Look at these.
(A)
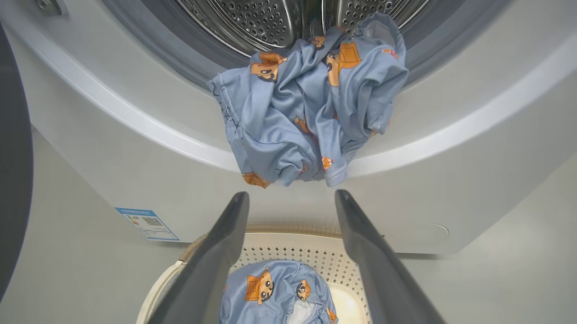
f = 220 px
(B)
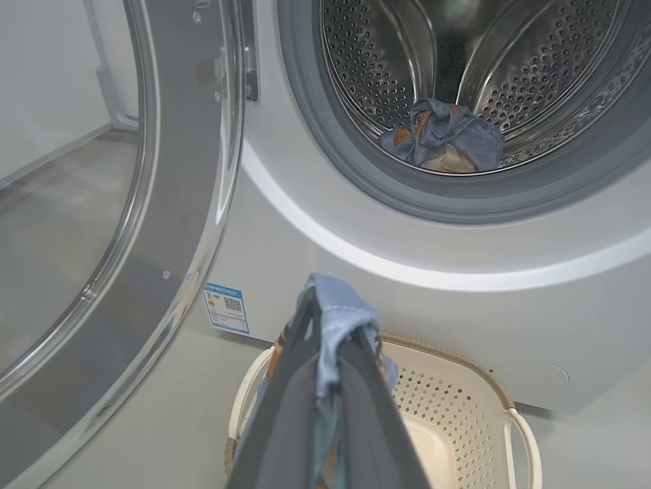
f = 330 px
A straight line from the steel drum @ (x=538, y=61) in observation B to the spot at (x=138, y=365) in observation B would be 24.7in long.
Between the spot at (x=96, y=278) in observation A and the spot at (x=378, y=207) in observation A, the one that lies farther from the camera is the spot at (x=96, y=278) in observation A.
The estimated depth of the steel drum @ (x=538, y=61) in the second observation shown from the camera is 19.3in.
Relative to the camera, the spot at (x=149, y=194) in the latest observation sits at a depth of 8.2in.
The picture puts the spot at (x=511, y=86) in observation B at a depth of 20.6in.
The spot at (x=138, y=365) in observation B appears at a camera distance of 6.4in.
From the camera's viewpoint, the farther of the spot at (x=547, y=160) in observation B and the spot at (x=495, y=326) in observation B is the spot at (x=495, y=326) in observation B.
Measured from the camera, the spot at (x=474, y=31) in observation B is 18.8in away.
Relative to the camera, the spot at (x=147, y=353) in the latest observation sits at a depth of 6.5in.
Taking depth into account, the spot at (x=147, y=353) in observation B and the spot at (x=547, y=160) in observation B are 14.8in apart.
